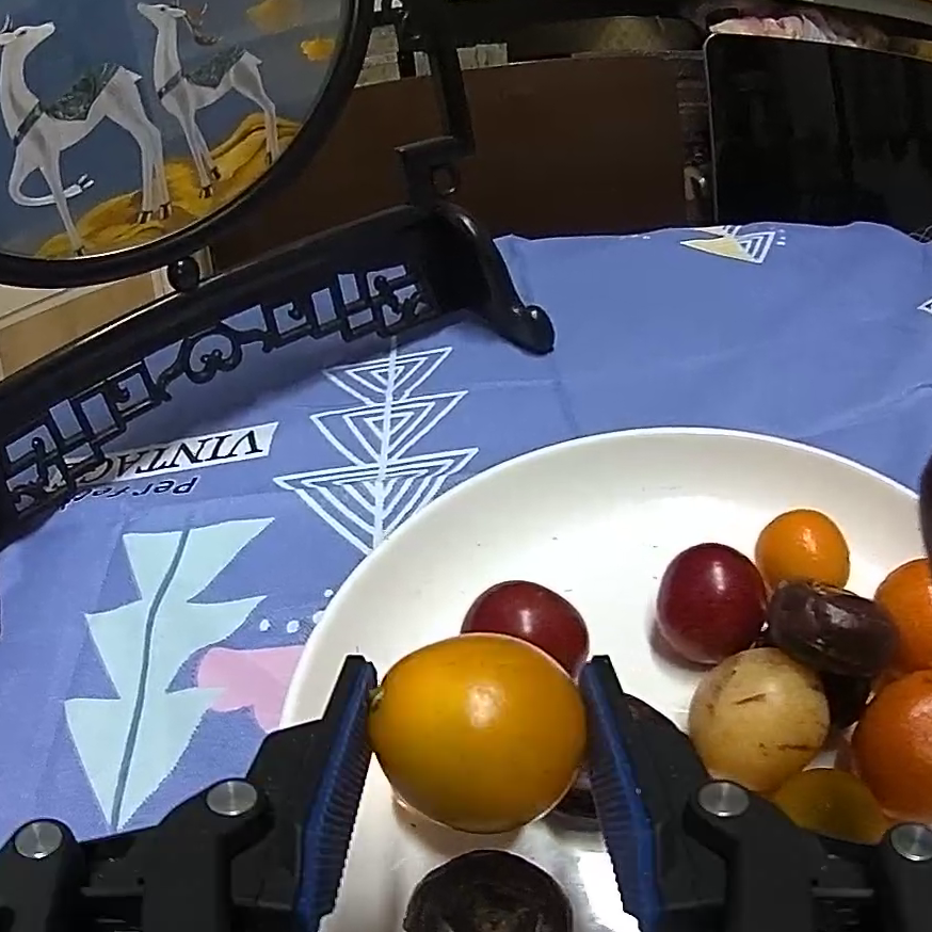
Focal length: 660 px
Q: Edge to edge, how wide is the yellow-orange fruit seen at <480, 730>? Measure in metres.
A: Somewhere near 0.036 m.
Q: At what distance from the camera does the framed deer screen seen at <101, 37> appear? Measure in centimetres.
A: 22.9 cm, roughly.
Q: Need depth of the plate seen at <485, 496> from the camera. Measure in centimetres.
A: It's roughly 25.1 cm from the lens.
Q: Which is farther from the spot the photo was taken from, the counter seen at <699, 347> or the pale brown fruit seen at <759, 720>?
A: The counter is the more distant one.
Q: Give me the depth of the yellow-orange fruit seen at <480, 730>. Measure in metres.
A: The depth is 0.099 m.
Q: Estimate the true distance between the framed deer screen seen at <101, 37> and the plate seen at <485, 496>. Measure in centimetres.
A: That's roughly 30.8 cm.
